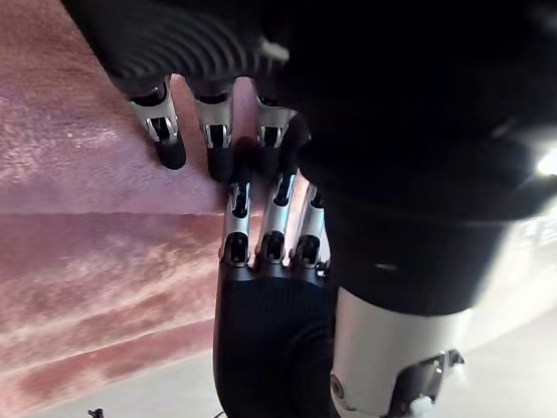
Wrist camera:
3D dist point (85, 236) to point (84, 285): 4.2 cm
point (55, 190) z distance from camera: 15.9 cm
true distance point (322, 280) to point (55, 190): 14.3 cm
